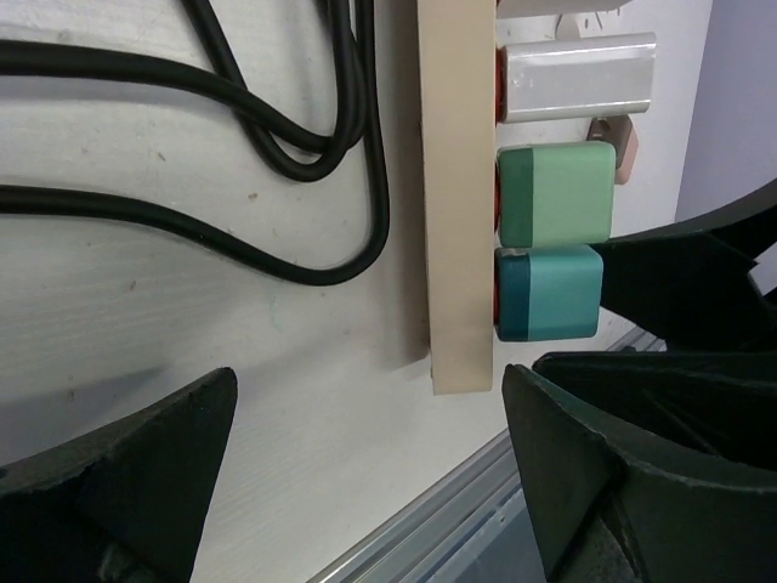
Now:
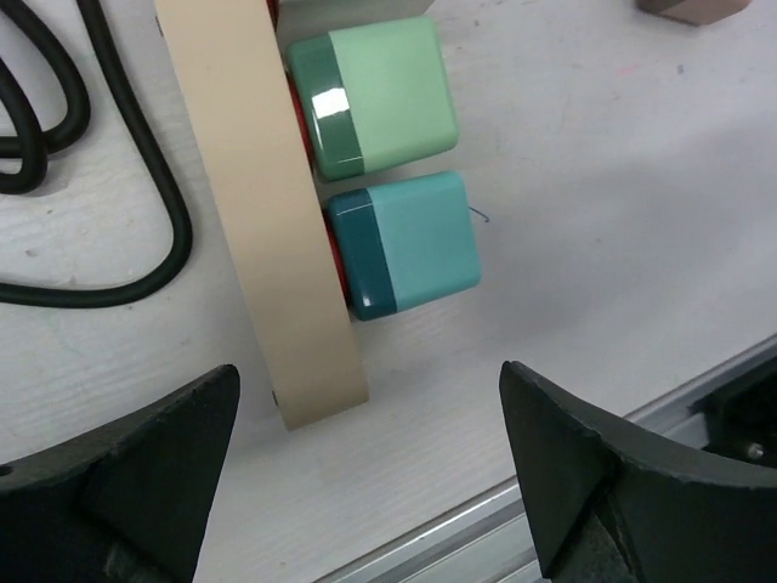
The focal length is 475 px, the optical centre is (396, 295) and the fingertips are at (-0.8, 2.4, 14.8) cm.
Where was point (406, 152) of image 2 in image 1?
[565, 240]
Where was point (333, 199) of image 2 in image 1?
[503, 258]
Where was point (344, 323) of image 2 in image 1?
[489, 339]
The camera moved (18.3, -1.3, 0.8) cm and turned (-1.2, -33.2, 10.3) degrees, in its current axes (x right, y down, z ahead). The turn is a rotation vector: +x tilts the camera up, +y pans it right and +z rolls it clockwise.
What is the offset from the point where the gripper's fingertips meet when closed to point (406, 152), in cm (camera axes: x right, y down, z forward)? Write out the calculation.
In image 1: (565, 240)
Lens distortion: small
Without the rotation = (565, 240) rotated by (1.2, 33.2, -10.3) degrees = (995, 117)
Shift in x = 995 - 406 = 589 px
Pixels from centre = 995 - 396 = 599 px
Depth = (focal length * move right - pixels from centre * move ahead) / shift = (475 * 18.3 - 599 * 0.8) / 589 = (8692.5 - 479.2) / 589 = 8213.3 / 589 = 13.9 cm
Right of the camera = (x - centre x) * depth / focal length = (406 - 396) * 13.9 / 475 = 0.3 cm
Down from the camera = (y - centre y) * depth / focal length = (152 - 295) * 13.9 / 475 = -4.2 cm
Offset = (right, down, depth) - fingertips = (0.3, -4.2, 13.9) - (-0.8, 2.4, 14.8) = (1.1, -6.6, -0.9) cm
Would closing now pinch that exact spot? no
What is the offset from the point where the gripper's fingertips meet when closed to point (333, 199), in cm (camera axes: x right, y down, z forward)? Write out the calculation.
In image 1: (503, 258)
Lens distortion: small
Without the rotation = (503, 258) rotated by (1.2, 33.2, -10.3) degrees = (870, 173)
Shift in x = 870 - 333 = 537 px
Pixels from centre = 870 - 396 = 474 px
Depth = (focal length * move right - pixels from centre * move ahead) / shift = (475 * 18.3 - 474 * 0.8) / 537 = (8692.5 - 379.2) / 537 = 8313.3 / 537 = 15.5 cm
Right of the camera = (x - centre x) * depth / focal length = (333 - 396) * 15.5 / 475 = -2.1 cm
Down from the camera = (y - centre y) * depth / focal length = (199 - 295) * 15.5 / 475 = -3.1 cm
Offset = (right, down, depth) - fingertips = (-2.1, -3.1, 15.5) - (-0.8, 2.4, 14.8) = (-1.3, -5.5, 0.7) cm
Would closing now pinch that exact spot? no
